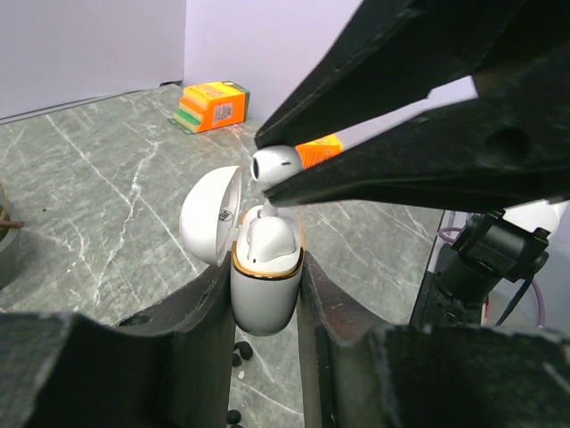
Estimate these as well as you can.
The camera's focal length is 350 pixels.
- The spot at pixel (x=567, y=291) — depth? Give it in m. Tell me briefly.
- Approximately 0.559 m.
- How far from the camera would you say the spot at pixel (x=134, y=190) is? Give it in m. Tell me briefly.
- 0.522 m or so.
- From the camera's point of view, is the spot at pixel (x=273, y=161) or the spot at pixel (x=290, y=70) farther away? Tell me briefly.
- That's the spot at pixel (x=290, y=70).
